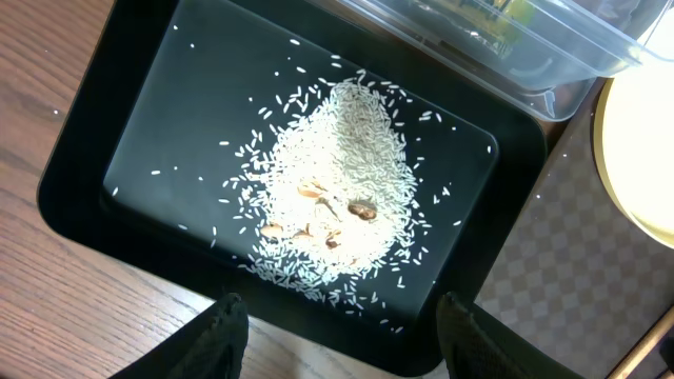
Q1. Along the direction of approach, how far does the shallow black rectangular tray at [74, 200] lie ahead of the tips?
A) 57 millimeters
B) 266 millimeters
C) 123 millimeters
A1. C

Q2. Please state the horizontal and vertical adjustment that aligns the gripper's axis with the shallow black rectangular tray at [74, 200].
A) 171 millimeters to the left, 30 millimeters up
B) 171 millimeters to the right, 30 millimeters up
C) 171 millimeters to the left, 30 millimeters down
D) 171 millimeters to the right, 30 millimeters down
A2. C

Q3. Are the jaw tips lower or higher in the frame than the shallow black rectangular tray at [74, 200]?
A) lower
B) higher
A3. A

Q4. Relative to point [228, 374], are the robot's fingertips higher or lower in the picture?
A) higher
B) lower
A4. A

